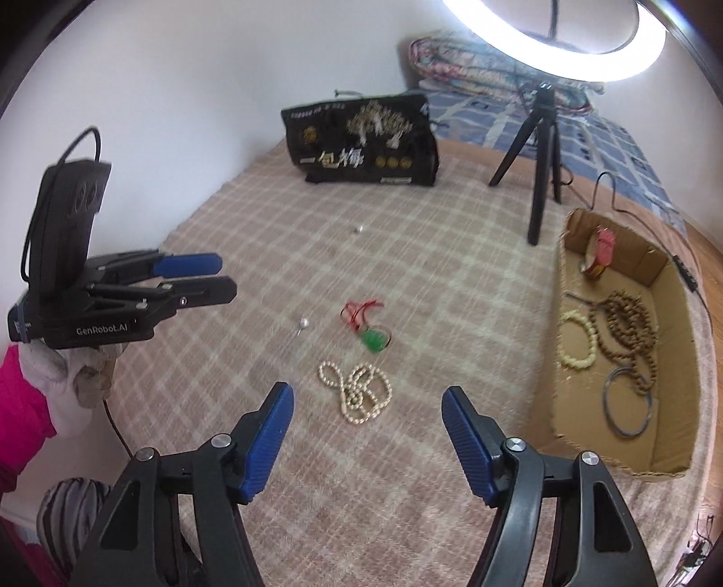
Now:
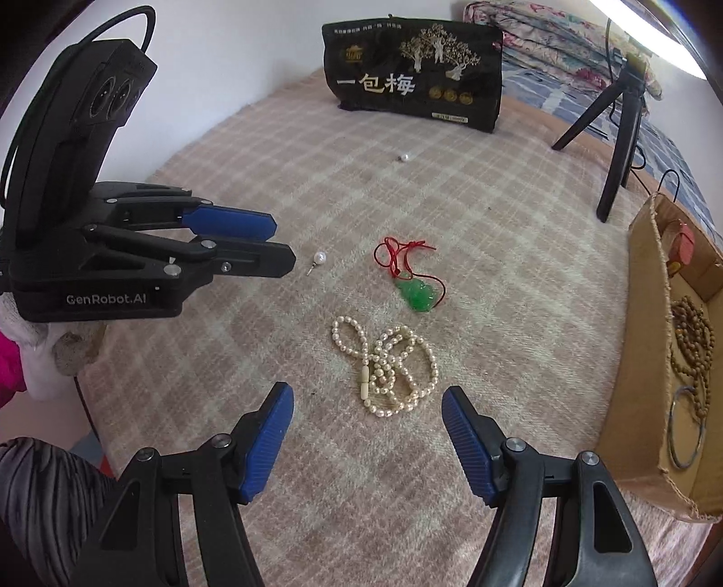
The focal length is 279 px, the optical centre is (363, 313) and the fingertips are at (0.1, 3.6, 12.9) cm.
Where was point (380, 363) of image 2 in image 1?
[352, 389]
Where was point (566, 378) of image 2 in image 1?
[491, 381]
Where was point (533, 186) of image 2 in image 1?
[464, 232]
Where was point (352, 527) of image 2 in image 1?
[347, 501]
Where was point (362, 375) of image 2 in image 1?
[341, 398]
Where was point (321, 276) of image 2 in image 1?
[306, 335]
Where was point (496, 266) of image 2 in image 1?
[430, 309]
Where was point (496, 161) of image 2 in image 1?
[434, 216]
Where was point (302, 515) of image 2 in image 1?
[312, 498]
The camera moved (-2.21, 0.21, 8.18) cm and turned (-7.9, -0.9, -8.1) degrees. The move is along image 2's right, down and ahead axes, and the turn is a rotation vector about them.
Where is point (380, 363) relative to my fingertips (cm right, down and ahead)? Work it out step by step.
Match in image 1: (352, 389)
Lens distortion: small
Corrected for the turn = (352, 389) rotated by (7.9, 0.9, 8.1) degrees = (349, 347)
Shift in x = 349 − 380 = -31 px
Pixels from centre = 349 − 363 = -14 px
Depth = (focal length × move right − pixels from centre × move ahead) ÷ shift = (279 × (-2.21) − (-14) × 8.18) ÷ (-31) = (-616.59 − (-114.52)) ÷ (-31) = -502.07 ÷ (-31) = 16.2 cm
Right of the camera = (x − centre x) × depth ÷ focal length = (380 − 363) × 16.2 ÷ 279 = 1.0 cm
Down from the camera = (y − centre y) × depth ÷ focal length = (363 − 313) × 16.2 ÷ 279 = 2.9 cm
Offset = (right, down, depth) − fingertips = (1.0, 2.9, 16.2) − (0.1, 3.6, 12.9) = (0.9, -0.7, 3.3) cm
Is that point where the fingertips would close? no
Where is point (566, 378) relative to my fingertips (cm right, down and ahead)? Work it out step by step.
Match in image 1: (491, 381)
Lens distortion: too large to triangulate
Depth by eye ≈ 13.6 cm
Right of the camera ≈ 12.6 cm
Down from the camera ≈ 4.0 cm
Offset = (right, down, depth) − fingertips = (12.6, 4.0, 13.6) − (0.1, 3.6, 12.9) = (12.5, 0.4, 0.7) cm
Is that point where the fingertips would close? no
